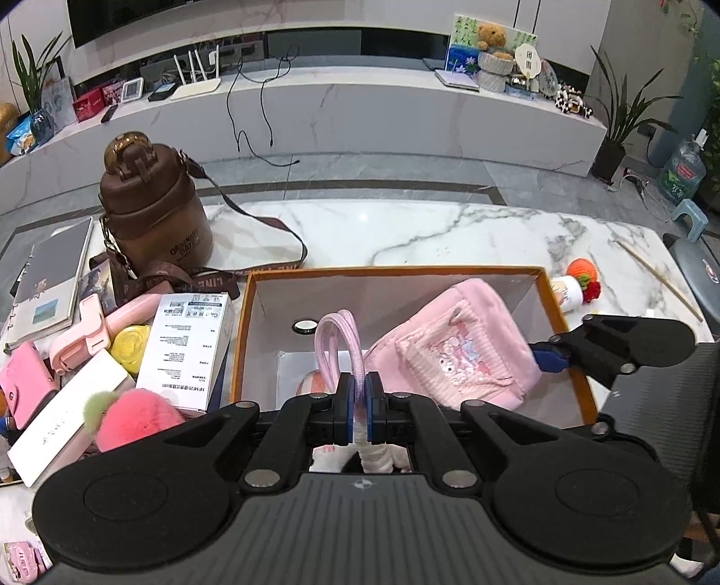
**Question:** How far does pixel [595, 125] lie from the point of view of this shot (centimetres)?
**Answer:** roughly 109.0 cm

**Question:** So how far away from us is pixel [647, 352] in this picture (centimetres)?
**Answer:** roughly 12.4 cm

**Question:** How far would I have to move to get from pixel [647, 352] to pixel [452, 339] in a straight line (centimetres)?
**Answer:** roughly 12.2 cm

